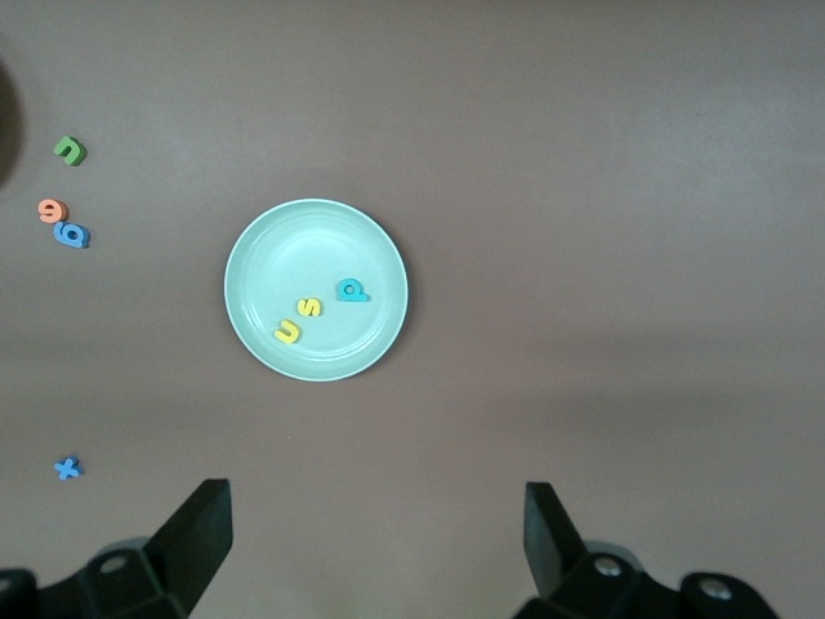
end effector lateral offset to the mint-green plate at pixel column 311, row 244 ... 100 mm to the left
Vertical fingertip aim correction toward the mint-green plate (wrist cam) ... up
